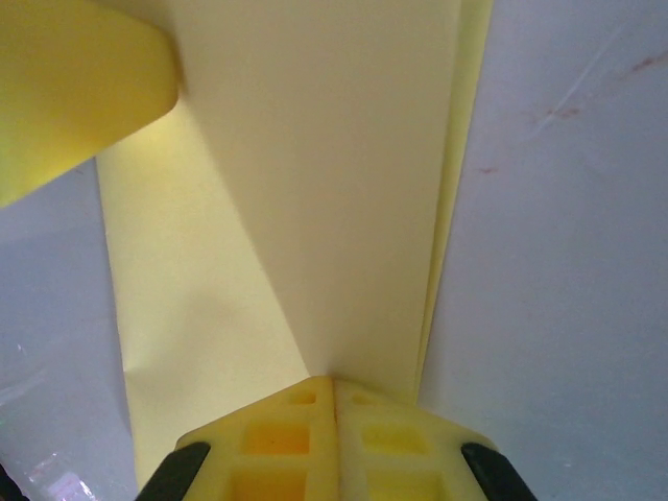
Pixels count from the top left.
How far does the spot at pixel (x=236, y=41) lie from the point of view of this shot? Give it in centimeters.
Approximately 7 cm.
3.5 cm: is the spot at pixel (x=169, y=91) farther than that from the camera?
yep
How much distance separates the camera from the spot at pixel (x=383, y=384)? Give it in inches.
It's about 3 in away.
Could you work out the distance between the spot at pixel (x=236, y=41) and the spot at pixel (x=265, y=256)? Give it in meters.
My estimate is 0.04 m.
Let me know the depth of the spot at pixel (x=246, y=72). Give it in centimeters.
That's 7 cm.
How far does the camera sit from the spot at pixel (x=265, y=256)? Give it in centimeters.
It's roughly 8 cm from the lens.
